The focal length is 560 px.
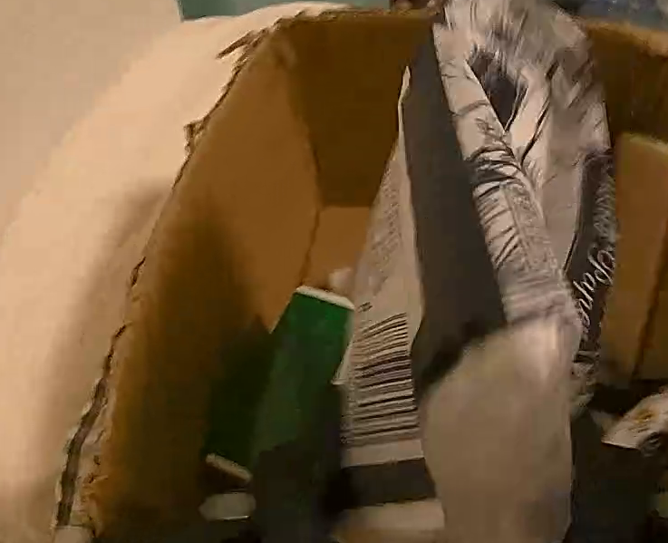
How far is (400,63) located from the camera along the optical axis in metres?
0.287

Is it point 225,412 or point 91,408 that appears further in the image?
point 91,408

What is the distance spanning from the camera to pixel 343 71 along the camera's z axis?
29.8 centimetres

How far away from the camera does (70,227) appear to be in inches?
16.56

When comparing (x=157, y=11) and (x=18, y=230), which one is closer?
(x=18, y=230)

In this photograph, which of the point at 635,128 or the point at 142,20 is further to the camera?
the point at 142,20

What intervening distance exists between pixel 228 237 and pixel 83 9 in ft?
1.106

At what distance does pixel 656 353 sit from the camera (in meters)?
0.213

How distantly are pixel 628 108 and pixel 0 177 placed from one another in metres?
0.458

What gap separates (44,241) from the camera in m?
0.417

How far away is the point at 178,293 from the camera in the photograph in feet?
0.711

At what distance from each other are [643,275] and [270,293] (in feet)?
0.638

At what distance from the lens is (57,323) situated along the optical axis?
372 millimetres

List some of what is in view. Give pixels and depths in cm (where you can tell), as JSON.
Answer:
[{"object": "cream blanket", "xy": [25, 334], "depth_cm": 37.1}, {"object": "open cardboard box", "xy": [254, 181], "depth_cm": 28.6}, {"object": "green carton", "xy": [288, 363], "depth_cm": 23.5}, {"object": "small brown box", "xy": [662, 256], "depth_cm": 20.0}, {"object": "grey-and-white patterned tissue pack", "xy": [497, 273]}]

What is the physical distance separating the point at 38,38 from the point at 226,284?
0.321m

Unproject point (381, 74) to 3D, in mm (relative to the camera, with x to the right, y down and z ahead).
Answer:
(23, -108, 295)

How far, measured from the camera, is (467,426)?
2.75 inches

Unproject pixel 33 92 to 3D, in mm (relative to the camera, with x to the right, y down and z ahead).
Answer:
(-265, -147, 414)
